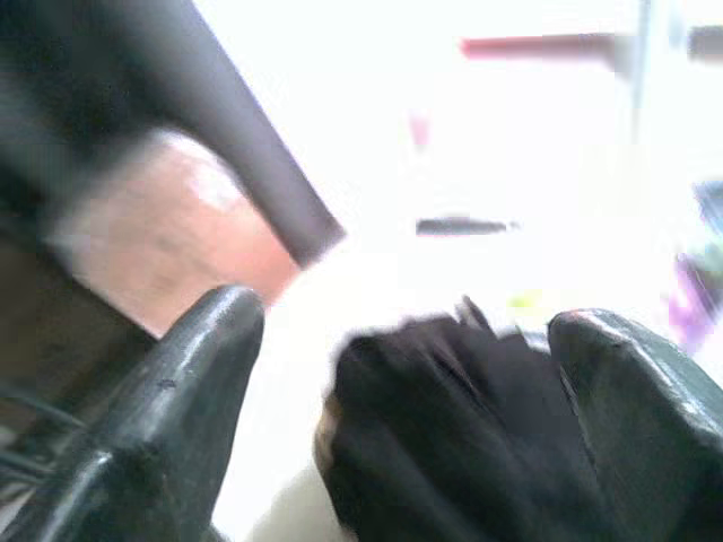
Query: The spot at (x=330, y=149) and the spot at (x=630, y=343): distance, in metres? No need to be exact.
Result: 1.02
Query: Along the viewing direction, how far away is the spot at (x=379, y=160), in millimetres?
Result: 1014
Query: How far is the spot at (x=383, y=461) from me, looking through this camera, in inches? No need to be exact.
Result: 13
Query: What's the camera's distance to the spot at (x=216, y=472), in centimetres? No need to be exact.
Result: 8
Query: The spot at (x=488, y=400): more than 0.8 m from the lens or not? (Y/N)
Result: N
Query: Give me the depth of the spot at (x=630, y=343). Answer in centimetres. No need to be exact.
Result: 8
